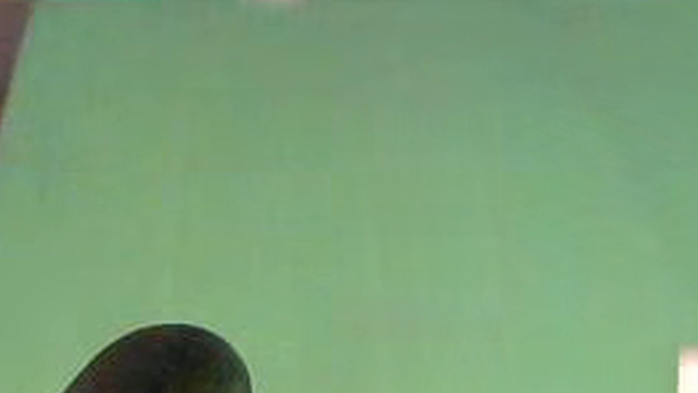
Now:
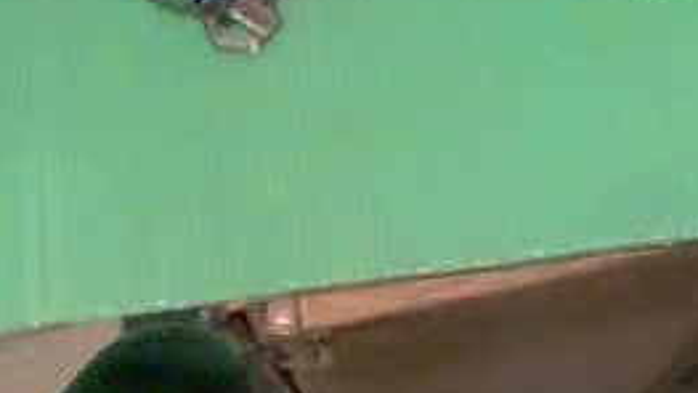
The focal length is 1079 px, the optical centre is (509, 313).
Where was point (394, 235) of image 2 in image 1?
out of view
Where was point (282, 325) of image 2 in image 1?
out of view
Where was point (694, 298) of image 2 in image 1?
out of view
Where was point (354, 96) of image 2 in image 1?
out of view
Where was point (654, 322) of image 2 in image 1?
out of view
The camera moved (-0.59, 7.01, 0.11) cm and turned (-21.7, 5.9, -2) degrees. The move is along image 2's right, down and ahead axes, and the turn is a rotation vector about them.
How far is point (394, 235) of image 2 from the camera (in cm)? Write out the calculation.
Match in image 1: out of view, so can't triangulate
Depth by eye: about 28.6 cm
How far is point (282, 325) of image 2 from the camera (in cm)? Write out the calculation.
Match in image 1: out of view, so can't triangulate
Depth by eye: about 29.0 cm
